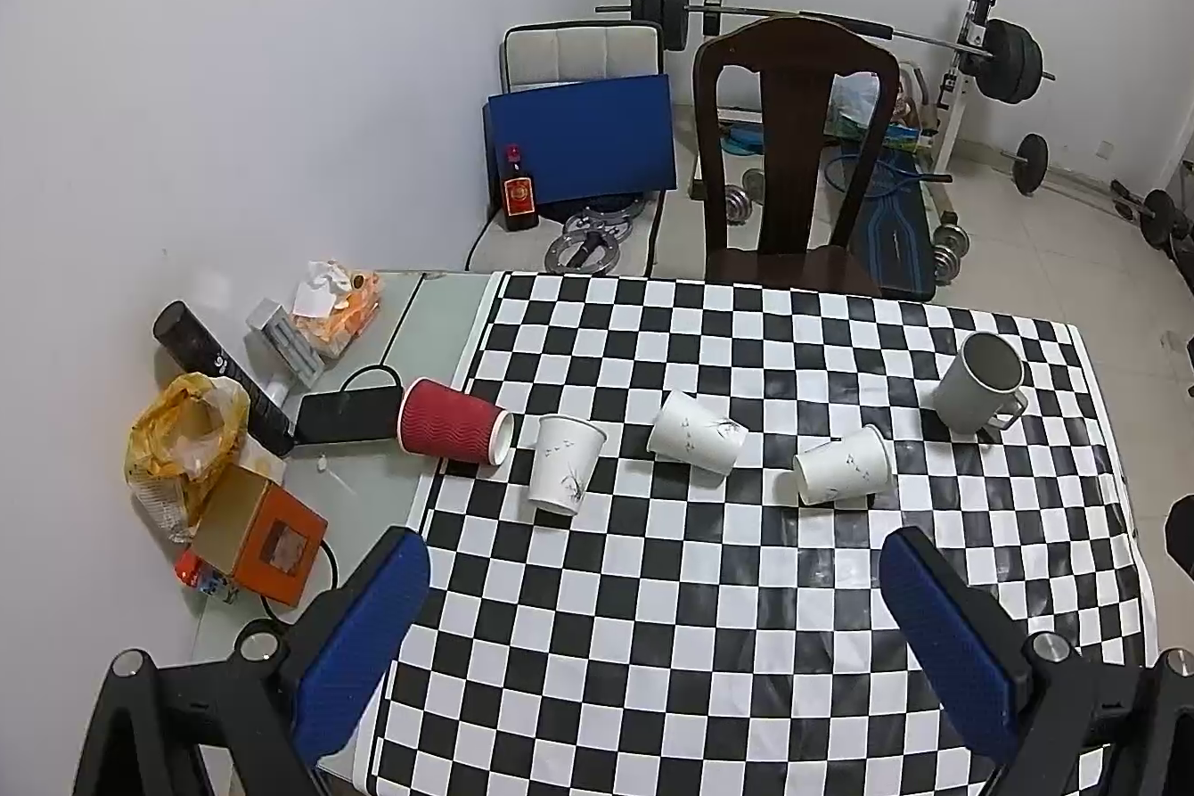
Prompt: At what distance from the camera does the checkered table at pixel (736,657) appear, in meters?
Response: 0.468 m.

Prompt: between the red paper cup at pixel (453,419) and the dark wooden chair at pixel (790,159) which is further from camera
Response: The dark wooden chair.

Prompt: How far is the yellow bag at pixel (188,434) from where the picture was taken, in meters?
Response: 0.416 m.

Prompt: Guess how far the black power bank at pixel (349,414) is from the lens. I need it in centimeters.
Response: 61.7 cm.

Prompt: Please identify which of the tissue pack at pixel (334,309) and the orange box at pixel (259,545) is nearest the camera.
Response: The orange box.

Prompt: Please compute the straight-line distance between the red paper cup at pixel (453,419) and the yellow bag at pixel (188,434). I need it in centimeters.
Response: 30.6 cm.

